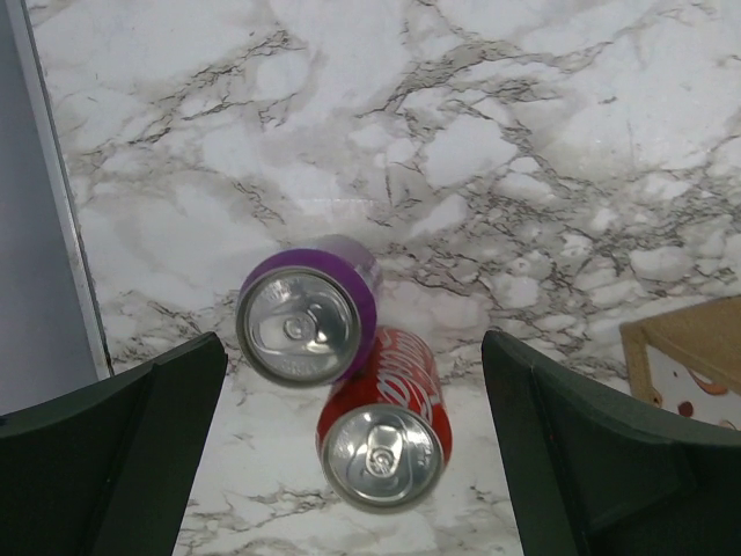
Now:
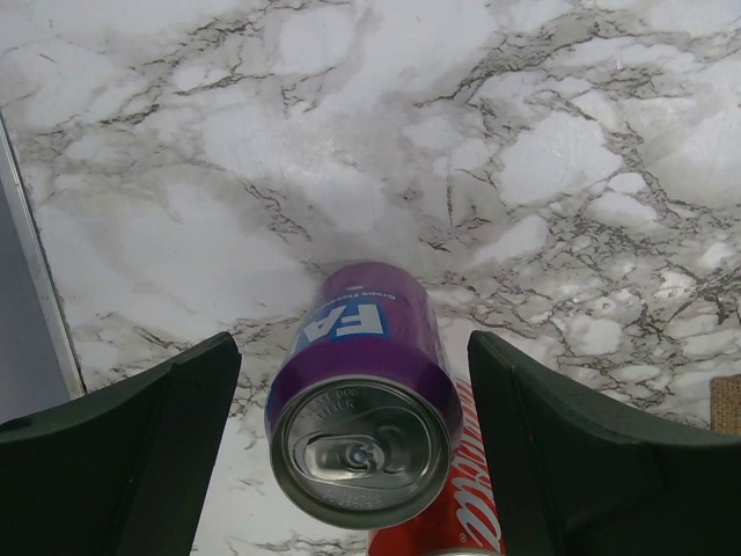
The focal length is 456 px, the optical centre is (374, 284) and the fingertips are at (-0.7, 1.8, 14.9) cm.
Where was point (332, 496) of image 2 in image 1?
[280, 365]
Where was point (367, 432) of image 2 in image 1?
[302, 309]
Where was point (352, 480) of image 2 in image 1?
[292, 349]
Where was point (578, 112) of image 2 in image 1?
[478, 114]
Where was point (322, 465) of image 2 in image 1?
[271, 337]
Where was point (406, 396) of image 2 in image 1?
[330, 285]
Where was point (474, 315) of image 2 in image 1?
[416, 278]
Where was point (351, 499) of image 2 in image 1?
[294, 367]
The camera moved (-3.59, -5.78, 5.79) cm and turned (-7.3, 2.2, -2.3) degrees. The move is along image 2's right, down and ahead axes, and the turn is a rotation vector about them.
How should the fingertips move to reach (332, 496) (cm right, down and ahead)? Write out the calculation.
Same point in image 1: (280, 365)
Lens distortion: small
With the camera's turn undone = (280, 365) rotated by (7.3, -2.2, 2.3) degrees = (261, 302)
Disparity in y = 302 - 496 = -194 px
Pixels from centre = 302 - 284 = 18 px
Depth = (focal length * move down - pixels from centre * move ahead) / disparity = (456 * (-5.78) - 18 * 5.79) / (-194) = (-2635.68 - 104.22) / (-194) = -2739.9 / (-194) = 14.1 cm
Right of the camera = (x - centre x) * depth / focal length = (332 - 374) * 14.1 / 456 = -1.3 cm
Down from the camera = (y - centre y) * depth / focal length = (496 - 284) * 14.1 / 456 = 6.6 cm
From the fingertips = (right, down, depth) - fingertips = (-1.3, 6.6, 14.1) - (-0.7, 1.8, 14.9) = (-0.6, 4.8, -0.8) cm
Between the fingers? no
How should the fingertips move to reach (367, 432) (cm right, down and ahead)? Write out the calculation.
Same point in image 1: (302, 309)
Lens distortion: small
With the camera's turn undone = (302, 309) rotated by (7.3, -2.2, 2.3) degrees = (284, 248)
Disparity in y = 248 - 432 = -184 px
Pixels from centre = 248 - 284 = -36 px
Depth = (focal length * move down - pixels from centre * move ahead) / disparity = (456 * (-5.78) - (-36) * 5.79) / (-184) = (-2635.68 - (-208.44)) / (-184) = -2427.24 / (-184) = 13.2 cm
Right of the camera = (x - centre x) * depth / focal length = (367 - 374) * 13.2 / 456 = -0.2 cm
Down from the camera = (y - centre y) * depth / focal length = (432 - 284) * 13.2 / 456 = 4.3 cm
From the fingertips = (right, down, depth) - fingertips = (-0.2, 4.3, 13.2) - (-0.7, 1.8, 14.9) = (0.5, 2.5, -1.7) cm
Between the fingers? maybe
